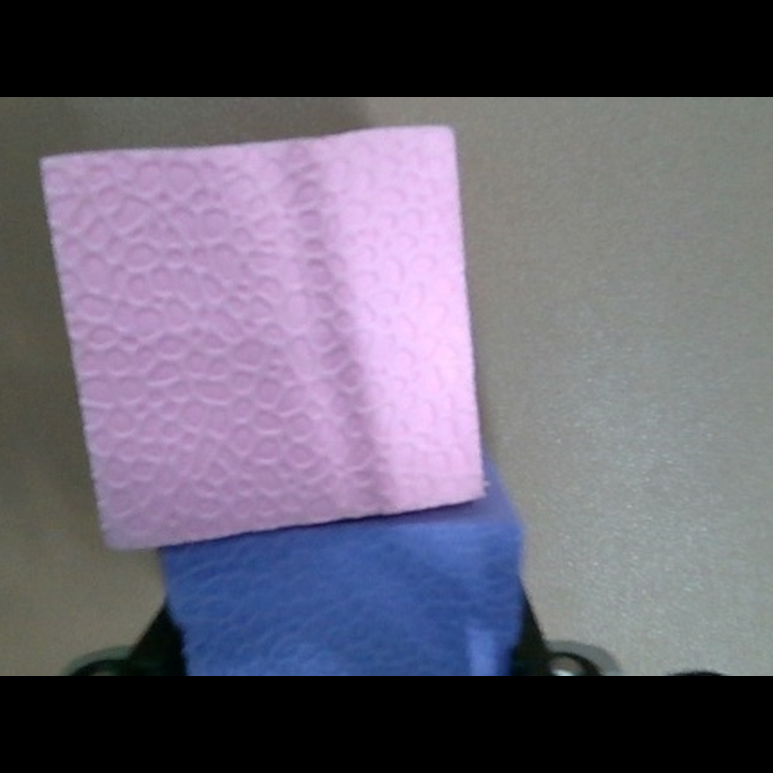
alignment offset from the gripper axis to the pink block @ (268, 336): left: 0.009 m, up: 0.068 m
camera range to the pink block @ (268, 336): 0.104 m
